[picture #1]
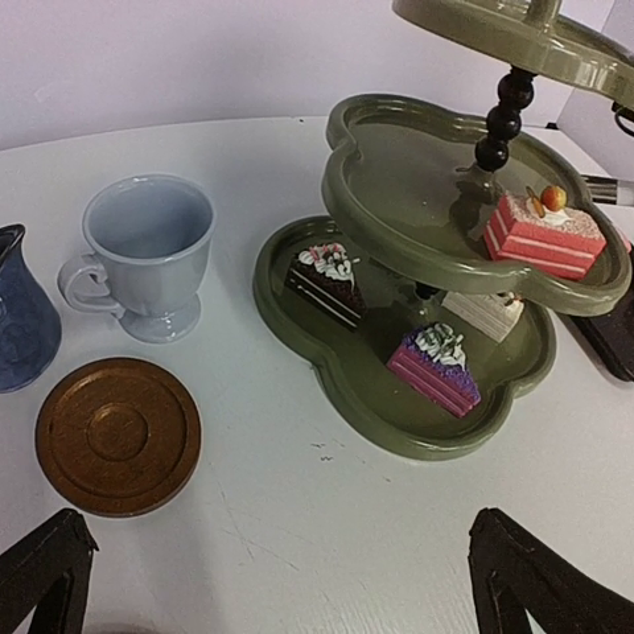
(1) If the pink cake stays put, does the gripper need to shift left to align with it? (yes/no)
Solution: No.
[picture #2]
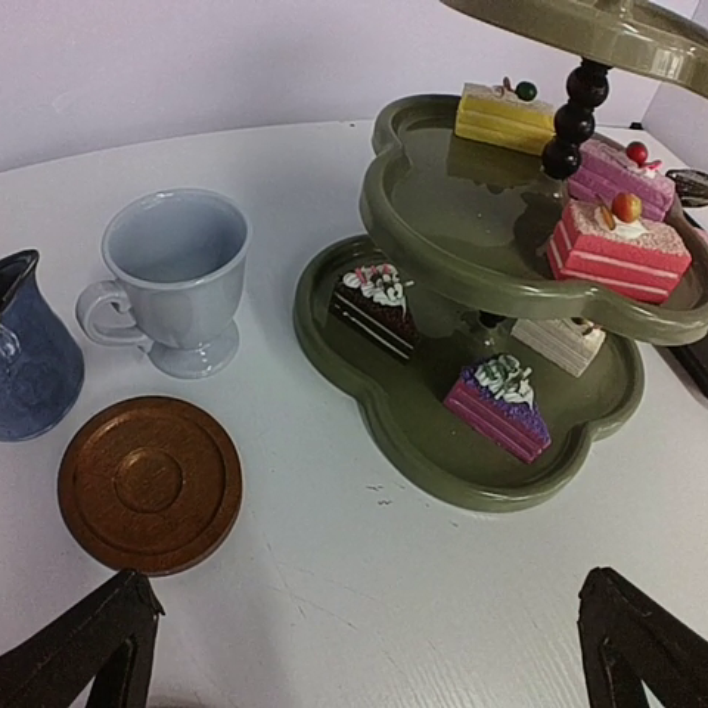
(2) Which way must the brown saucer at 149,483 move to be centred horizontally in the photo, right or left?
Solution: right
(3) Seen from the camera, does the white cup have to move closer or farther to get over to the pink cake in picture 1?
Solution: closer
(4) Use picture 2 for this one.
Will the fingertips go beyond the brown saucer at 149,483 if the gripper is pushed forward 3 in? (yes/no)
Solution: No.
